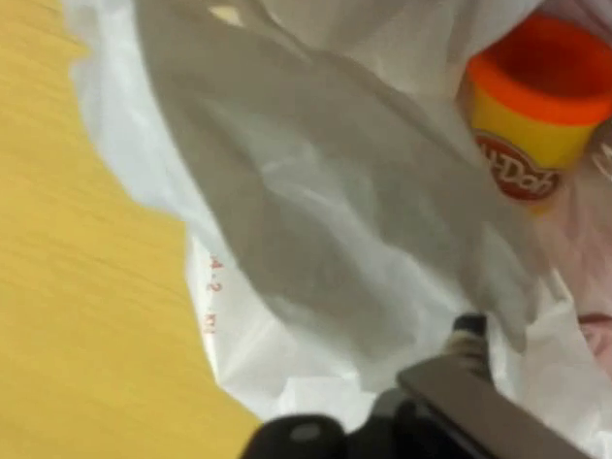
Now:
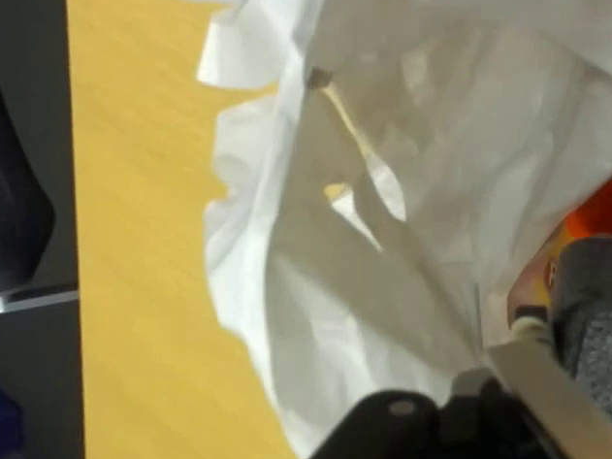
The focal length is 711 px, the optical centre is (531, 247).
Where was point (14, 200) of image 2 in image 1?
out of view
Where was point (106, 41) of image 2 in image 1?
out of view
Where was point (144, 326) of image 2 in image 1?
out of view
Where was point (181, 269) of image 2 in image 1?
[2, 250]
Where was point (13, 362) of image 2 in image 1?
out of view
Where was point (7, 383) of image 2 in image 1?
out of view
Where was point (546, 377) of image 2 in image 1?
on the gripper
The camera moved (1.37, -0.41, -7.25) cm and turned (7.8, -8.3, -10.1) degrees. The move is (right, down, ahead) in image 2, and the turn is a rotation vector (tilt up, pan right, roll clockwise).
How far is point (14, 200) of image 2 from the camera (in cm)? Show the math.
Match in image 1: out of view, so can't triangulate
Depth by eye: about 68.7 cm
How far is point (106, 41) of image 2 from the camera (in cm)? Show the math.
Match in image 1: out of view, so can't triangulate
Depth by eye: about 46.2 cm
